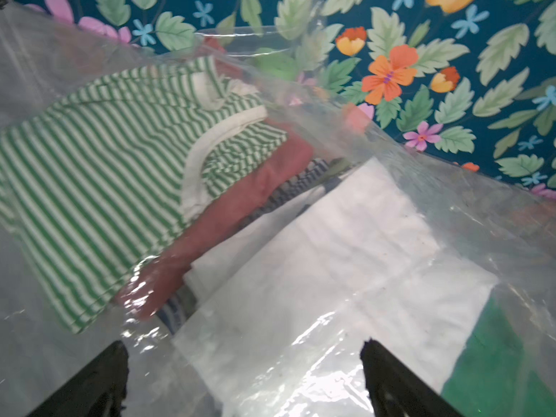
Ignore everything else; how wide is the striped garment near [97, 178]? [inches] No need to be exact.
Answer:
7
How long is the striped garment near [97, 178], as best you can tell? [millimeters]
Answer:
266
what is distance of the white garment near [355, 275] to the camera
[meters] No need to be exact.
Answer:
0.20
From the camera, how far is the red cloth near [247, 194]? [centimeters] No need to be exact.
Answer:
23
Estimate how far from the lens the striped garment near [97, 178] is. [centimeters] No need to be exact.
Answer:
20
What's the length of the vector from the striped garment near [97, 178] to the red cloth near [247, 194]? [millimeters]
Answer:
131
